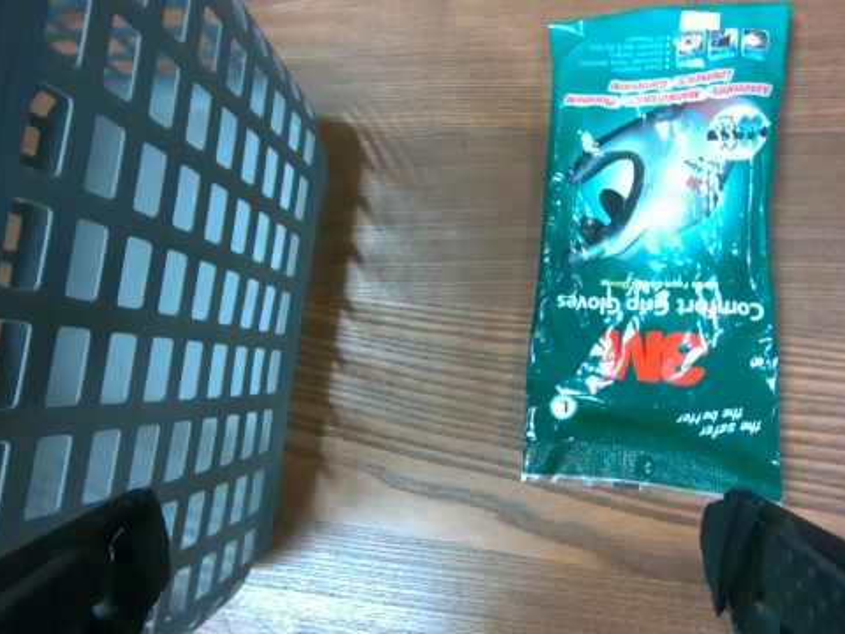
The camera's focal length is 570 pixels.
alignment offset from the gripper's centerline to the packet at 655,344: Right: 12.4 cm; down: 8.7 cm.
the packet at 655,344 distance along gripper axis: 22.1 cm.
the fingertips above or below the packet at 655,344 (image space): Below.
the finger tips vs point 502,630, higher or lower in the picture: Higher.
